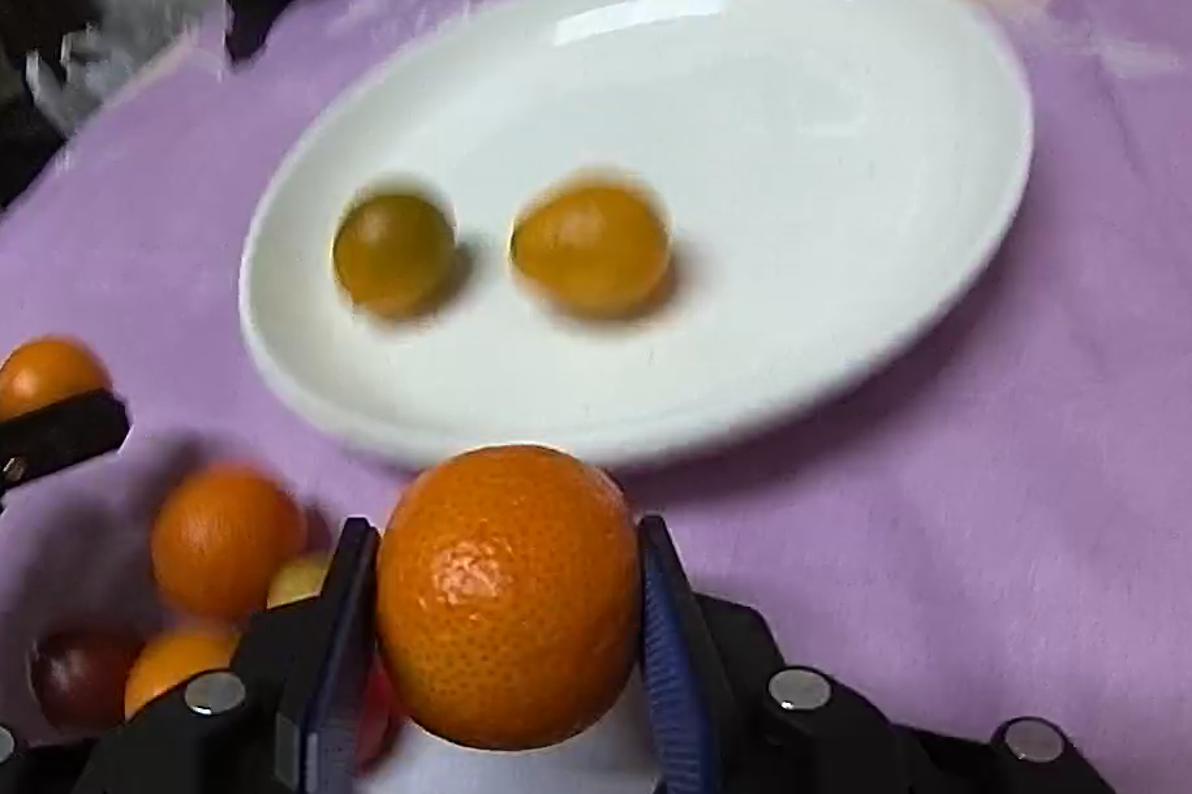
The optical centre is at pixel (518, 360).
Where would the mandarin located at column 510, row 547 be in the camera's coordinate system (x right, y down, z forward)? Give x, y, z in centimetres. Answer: [0.0, 2.7, 10.0]
